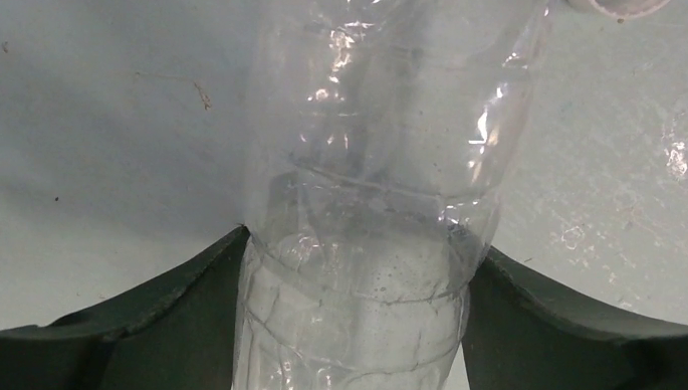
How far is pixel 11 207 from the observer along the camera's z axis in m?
0.148

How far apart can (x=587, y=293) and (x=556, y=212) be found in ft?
0.130

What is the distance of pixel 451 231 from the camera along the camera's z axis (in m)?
0.148

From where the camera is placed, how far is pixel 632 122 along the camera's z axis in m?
0.136

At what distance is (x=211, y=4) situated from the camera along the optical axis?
0.122 meters

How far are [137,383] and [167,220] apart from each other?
0.089 metres

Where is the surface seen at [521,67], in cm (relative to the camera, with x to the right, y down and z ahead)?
(5.4, -3.9, 12.9)

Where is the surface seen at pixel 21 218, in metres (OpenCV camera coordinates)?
(-0.110, 0.008, 0.150)

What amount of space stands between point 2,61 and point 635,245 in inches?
8.60

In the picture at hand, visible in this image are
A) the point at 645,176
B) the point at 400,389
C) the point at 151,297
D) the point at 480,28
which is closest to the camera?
the point at 151,297

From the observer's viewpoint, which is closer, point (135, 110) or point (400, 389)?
point (135, 110)

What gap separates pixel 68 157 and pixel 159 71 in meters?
0.043

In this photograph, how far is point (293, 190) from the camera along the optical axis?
0.470ft

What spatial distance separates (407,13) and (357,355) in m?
0.120

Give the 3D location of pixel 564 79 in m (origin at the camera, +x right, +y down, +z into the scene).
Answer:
(0.069, -0.036, 0.131)

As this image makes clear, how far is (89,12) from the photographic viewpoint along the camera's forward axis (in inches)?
4.85

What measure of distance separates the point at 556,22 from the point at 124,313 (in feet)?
0.435

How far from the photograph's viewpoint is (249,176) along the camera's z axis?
0.143 m

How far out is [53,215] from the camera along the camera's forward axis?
0.150m

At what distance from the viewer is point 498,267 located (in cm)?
10.0

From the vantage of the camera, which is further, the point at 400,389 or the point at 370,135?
the point at 400,389

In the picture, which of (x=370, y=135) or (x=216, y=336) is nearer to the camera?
(x=216, y=336)

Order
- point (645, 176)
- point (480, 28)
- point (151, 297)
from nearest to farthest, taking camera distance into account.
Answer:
point (151, 297) < point (480, 28) < point (645, 176)
